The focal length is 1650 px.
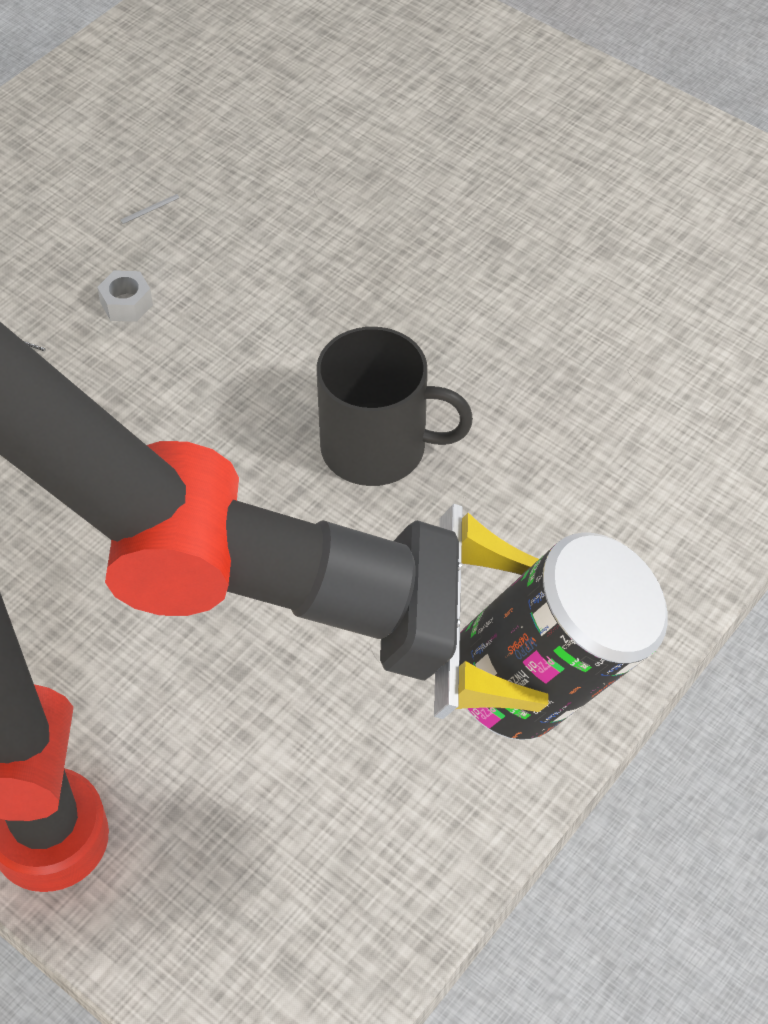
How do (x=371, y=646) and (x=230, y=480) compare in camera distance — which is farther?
(x=371, y=646)

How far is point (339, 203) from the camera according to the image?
1465mm

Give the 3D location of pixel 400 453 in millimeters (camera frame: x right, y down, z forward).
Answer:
(13, -45, 1260)

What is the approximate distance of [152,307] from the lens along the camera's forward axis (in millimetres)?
1392

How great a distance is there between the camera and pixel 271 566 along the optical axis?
804 millimetres

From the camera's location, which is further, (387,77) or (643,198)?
(387,77)

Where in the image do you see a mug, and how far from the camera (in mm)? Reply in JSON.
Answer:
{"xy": [378, 382], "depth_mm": 1305}

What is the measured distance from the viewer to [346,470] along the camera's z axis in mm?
1275

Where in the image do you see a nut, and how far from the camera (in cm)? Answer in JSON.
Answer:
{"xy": [126, 305], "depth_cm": 136.7}

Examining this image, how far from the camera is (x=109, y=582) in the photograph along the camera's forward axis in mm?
791

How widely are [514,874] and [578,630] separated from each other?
331mm

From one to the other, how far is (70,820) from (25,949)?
0.089 m

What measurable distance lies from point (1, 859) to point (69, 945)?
0.071 m

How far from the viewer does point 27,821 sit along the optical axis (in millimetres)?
1036

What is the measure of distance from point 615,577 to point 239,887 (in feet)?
1.274

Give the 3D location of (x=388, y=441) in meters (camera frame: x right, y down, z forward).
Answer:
(0.003, -0.053, 1.240)

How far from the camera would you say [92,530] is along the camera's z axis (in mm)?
1258

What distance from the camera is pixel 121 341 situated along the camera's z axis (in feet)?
4.494
